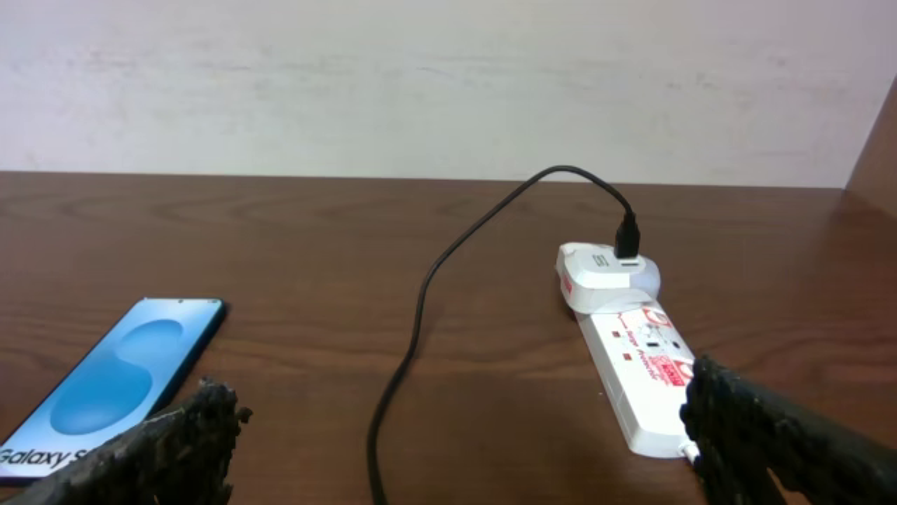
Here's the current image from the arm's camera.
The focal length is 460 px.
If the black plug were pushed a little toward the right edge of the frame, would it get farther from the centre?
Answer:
Yes
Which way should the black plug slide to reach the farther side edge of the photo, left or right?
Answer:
Left
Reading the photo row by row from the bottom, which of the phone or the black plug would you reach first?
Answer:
The phone
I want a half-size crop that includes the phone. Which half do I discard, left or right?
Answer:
Right
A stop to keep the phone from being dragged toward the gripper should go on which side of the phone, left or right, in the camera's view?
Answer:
Right
